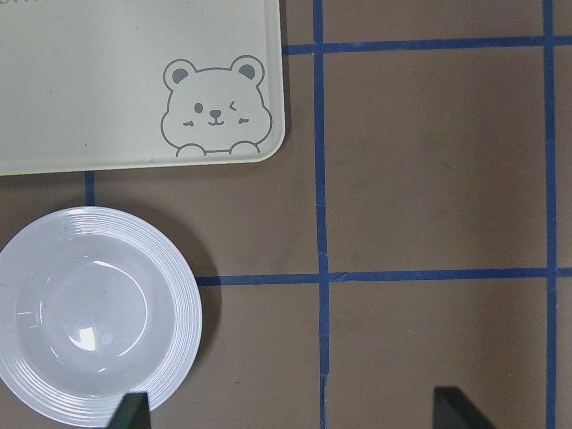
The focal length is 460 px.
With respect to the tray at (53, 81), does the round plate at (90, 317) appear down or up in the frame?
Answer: down
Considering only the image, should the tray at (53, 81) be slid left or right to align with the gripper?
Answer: right
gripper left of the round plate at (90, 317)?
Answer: no
